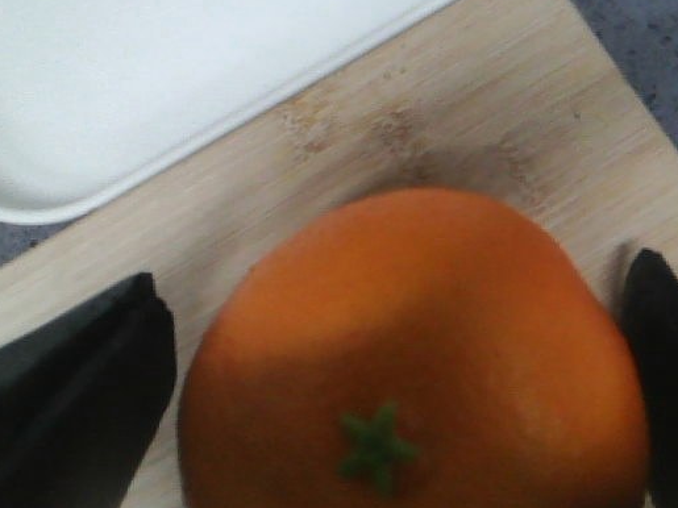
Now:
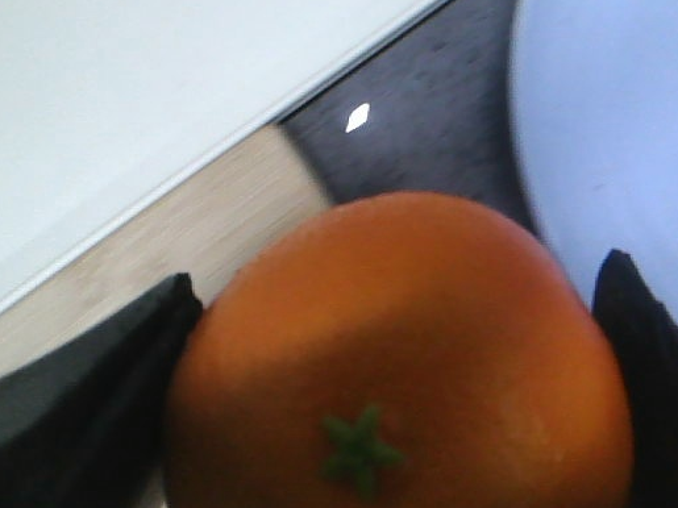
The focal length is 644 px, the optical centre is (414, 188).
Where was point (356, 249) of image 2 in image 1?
moved
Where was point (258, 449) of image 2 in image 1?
on the gripper
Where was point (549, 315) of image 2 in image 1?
on the gripper
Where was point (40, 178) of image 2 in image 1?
[232, 4]
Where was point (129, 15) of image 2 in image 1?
out of view
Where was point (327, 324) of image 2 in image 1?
moved
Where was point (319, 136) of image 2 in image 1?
out of view
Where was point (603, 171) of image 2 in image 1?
out of view
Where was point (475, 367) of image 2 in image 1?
moved
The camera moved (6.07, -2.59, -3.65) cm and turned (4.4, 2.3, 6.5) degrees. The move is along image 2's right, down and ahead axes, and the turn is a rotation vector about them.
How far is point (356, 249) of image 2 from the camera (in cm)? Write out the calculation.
Same point in image 1: it moved, so can't triangulate
Estimated depth ≈ 9.1 cm
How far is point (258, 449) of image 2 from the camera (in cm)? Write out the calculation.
Same point in image 1: it moves with the camera, so can't triangulate
Estimated depth ≈ 7.9 cm
